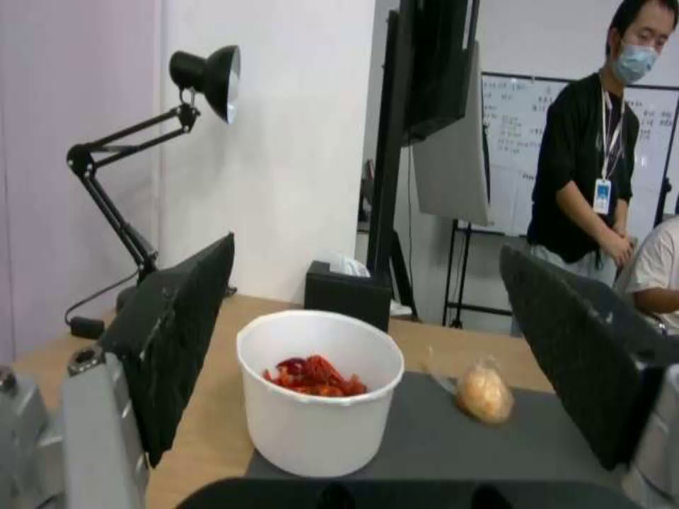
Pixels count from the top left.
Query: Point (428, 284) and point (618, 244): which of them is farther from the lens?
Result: Point (428, 284)
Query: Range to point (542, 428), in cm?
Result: 54 cm
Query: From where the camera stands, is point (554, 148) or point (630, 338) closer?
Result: Point (630, 338)
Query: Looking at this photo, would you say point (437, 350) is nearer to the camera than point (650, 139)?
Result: Yep
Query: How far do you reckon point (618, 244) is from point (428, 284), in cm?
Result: 166 cm
